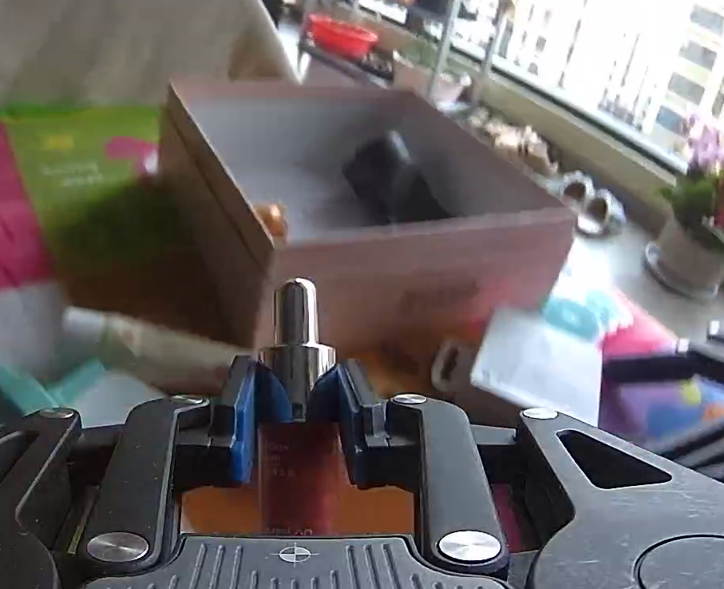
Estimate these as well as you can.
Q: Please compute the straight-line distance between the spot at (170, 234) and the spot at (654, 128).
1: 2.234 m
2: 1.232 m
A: 1
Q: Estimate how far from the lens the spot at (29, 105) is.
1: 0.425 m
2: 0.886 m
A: 1
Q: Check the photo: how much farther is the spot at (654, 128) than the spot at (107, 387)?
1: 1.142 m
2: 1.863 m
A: 2
